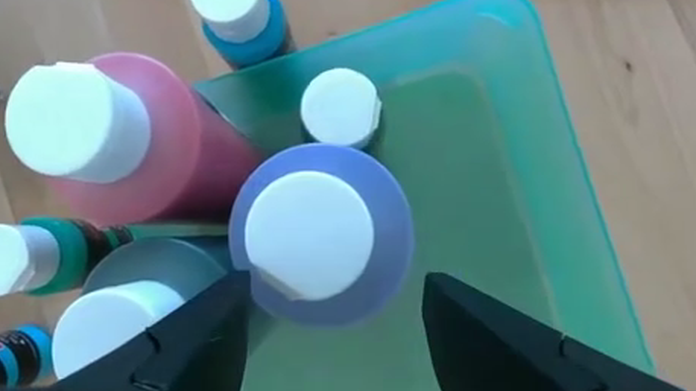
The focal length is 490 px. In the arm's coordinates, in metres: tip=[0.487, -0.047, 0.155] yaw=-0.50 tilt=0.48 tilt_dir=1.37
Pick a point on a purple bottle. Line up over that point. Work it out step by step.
Purple bottle: at (321, 232)
Where the gripper would land: (335, 293)
Offset right in the picture ≈ -0.002 m
Offset up in the picture ≈ 0.012 m
Picture right, in the arm's axes = (cos(yaw), sin(yaw)) = (cos(-0.50), sin(-0.50)) = (0.878, -0.479)
Picture up, in the arm's axes = (-sin(yaw), cos(yaw)) = (0.479, 0.878)
Move = offset right * picture right + offset up * picture up = -0.002 * (0.878, -0.479) + 0.012 * (0.479, 0.878) = (0.004, 0.011) m
New position = tip + move = (0.487, -0.047) + (0.004, 0.011) = (0.491, -0.036) m
Length of the move = sqrt(0.004^2 + 0.011^2) = 0.012 m
Lined up before moving (within 0.02 m)? 0.012 < 0.02, so yes
